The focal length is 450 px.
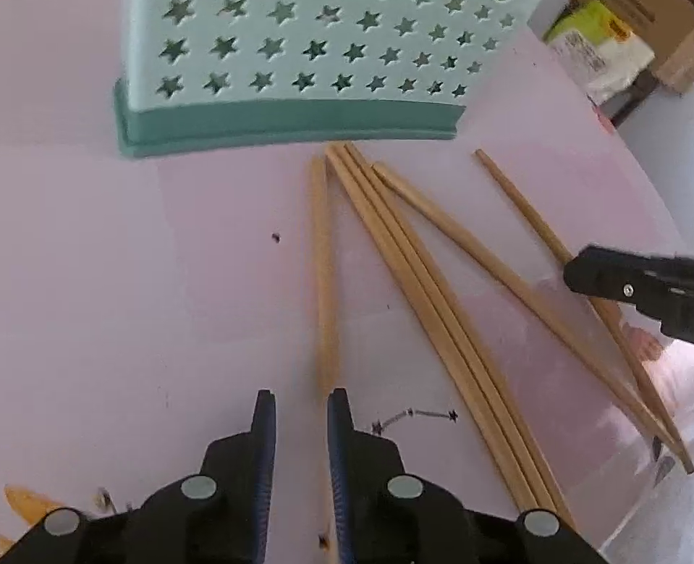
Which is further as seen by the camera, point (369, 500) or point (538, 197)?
point (538, 197)

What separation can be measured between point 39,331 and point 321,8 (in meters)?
0.14

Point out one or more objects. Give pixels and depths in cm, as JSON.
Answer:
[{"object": "holder", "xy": [301, 14], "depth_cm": 13.5}]

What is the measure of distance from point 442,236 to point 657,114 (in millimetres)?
1575

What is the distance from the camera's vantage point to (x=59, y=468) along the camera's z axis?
95mm

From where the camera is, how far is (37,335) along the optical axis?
0.360ft

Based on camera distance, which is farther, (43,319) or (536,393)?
(536,393)

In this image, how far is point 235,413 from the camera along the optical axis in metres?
0.12

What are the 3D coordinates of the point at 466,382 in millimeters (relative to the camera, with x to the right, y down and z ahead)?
(46, 37, 161)

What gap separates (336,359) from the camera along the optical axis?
146mm

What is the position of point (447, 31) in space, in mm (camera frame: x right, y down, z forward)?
(46, -108, 168)

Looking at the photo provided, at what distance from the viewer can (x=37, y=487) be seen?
0.09 metres

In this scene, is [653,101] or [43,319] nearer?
[43,319]

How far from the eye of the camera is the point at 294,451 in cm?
12.5

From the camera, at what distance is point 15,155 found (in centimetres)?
13.4

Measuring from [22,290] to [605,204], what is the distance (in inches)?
13.68

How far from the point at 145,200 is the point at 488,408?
0.490ft

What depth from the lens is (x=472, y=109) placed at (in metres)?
0.27
